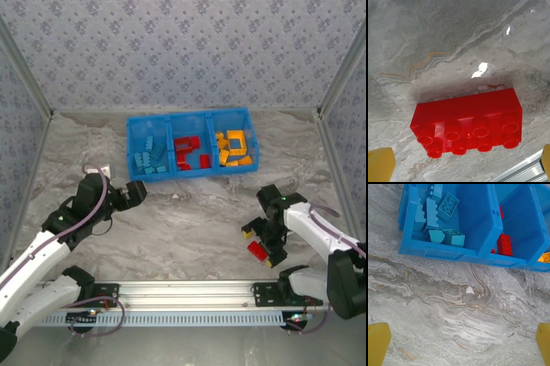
In the gripper frame, the vertical correction needed to align with the red brick at pixel 468,120 is 22 mm up.
The distance from the camera to the red brick at pixel 468,120 is 86 mm.
